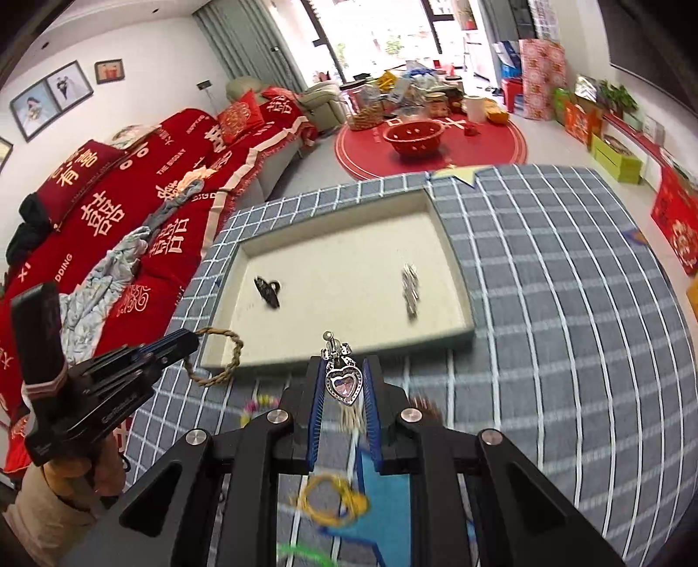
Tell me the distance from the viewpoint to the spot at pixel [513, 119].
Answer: Close to 60.8 inches.
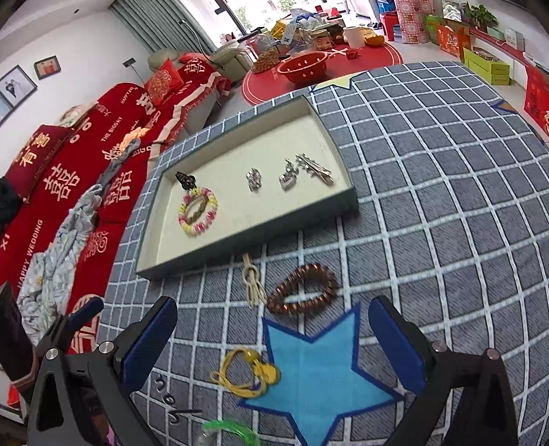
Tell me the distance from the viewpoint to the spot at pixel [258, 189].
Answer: Close to 11.0 inches.
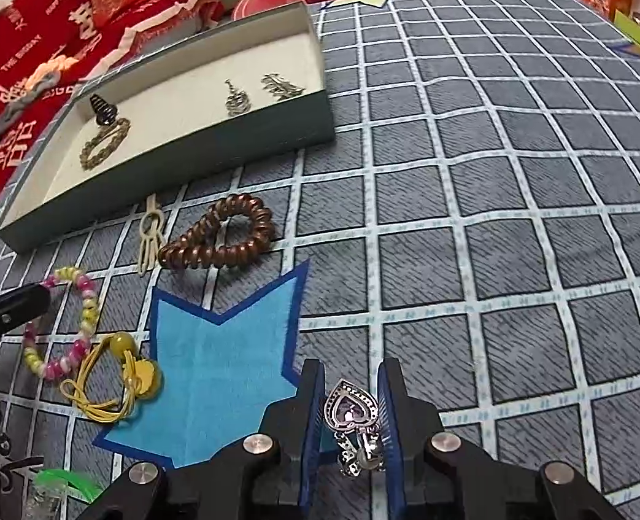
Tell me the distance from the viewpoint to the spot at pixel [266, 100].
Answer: Close to 10.3 inches.
